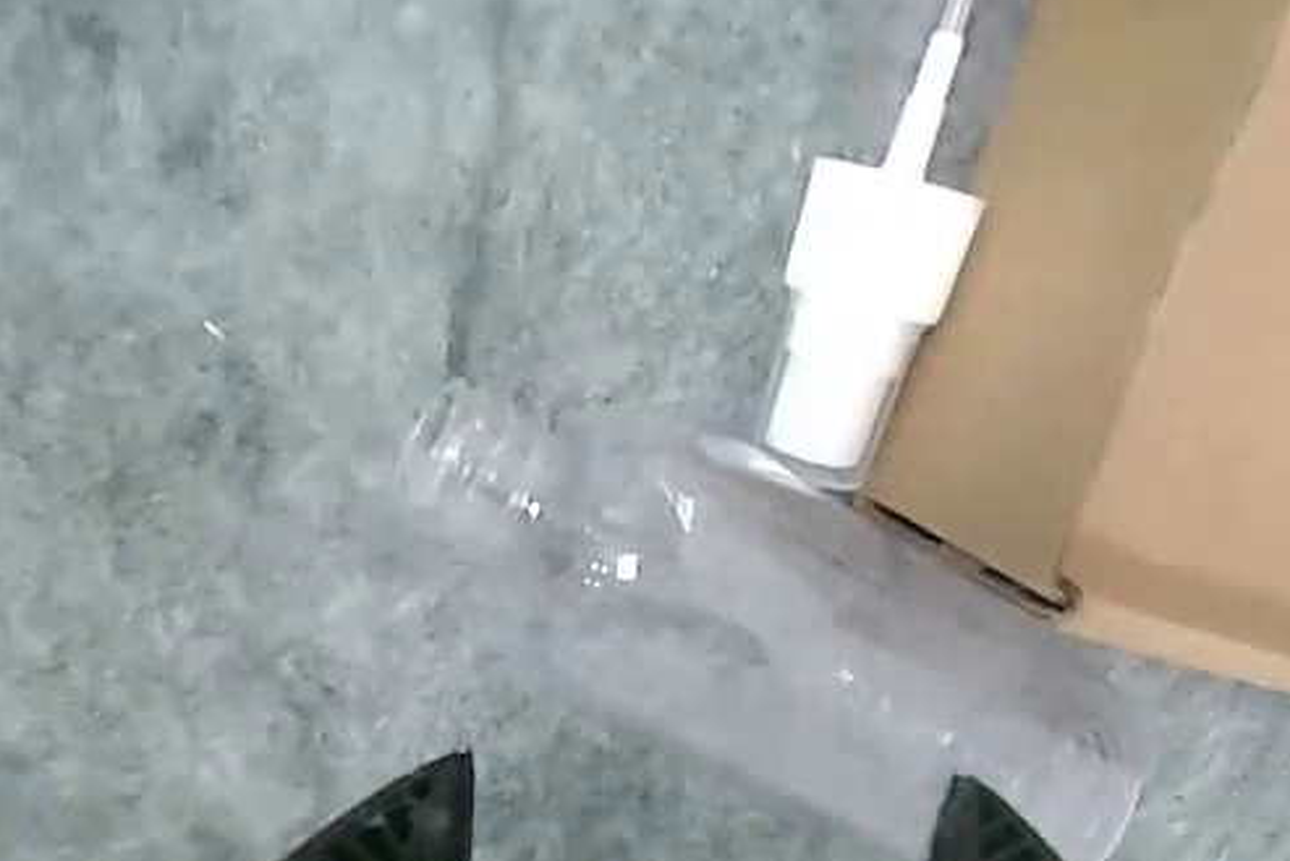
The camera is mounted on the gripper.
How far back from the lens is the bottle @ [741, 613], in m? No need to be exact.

I'd estimate 0.19 m.

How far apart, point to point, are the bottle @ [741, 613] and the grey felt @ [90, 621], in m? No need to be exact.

Around 0.10 m.

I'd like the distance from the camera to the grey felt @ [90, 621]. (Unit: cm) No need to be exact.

It's 17 cm away.

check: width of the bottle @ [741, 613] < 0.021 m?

No

